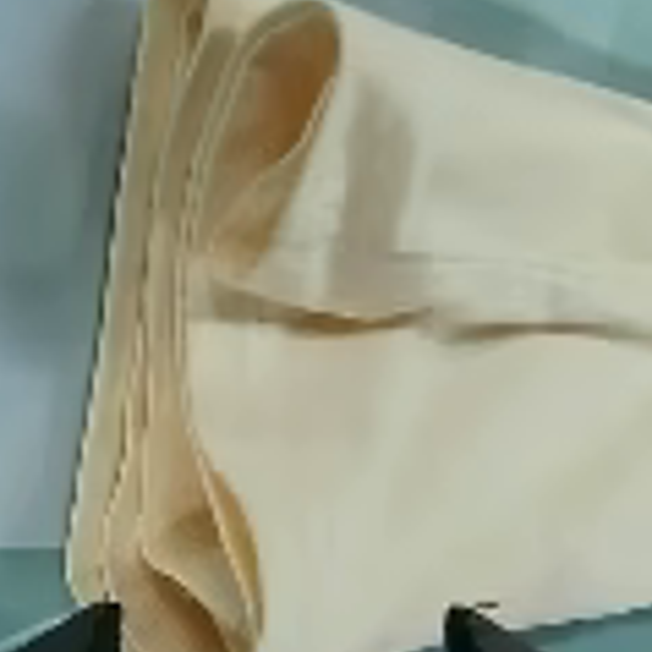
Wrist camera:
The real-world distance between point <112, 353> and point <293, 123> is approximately 55 mm.
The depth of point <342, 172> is 250 mm.
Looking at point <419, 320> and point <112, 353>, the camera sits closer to point <112, 353>.
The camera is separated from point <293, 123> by 248 mm.
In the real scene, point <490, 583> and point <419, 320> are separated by 77 mm, point to point.
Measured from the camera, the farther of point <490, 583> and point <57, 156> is point <490, 583>.
